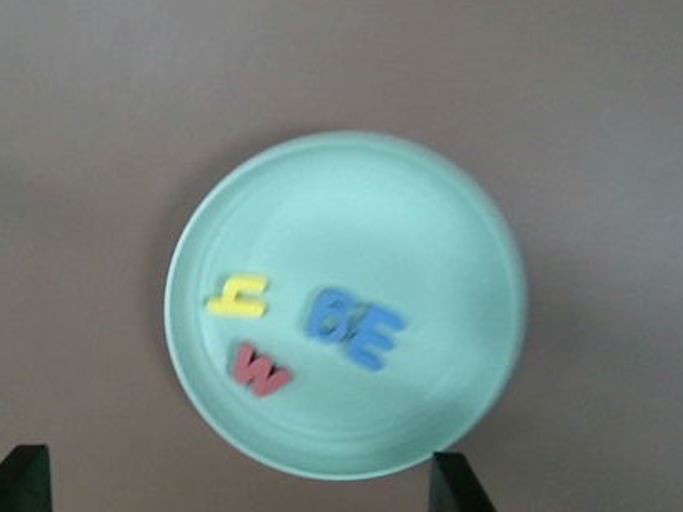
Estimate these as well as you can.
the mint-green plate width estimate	20 centimetres
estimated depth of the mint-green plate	37 centimetres
